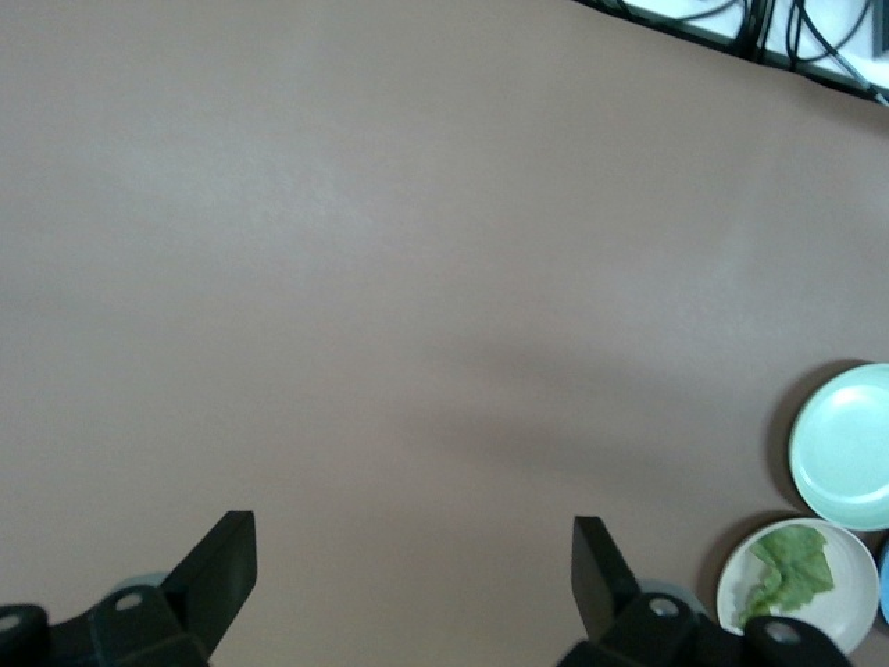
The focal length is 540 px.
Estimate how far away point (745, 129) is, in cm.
59.3
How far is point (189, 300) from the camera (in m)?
0.583
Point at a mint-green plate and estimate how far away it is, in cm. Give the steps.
Location: (841, 430)
Opposite edges: (838, 375), (838, 524)
Apparent size = 524 − 375 = 149 px
True size ≈ 17.7 cm
Depth = focal length × true size ÷ apparent size = 540 × 17.7 ÷ 149 = 64.1 cm
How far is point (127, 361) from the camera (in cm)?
58.7
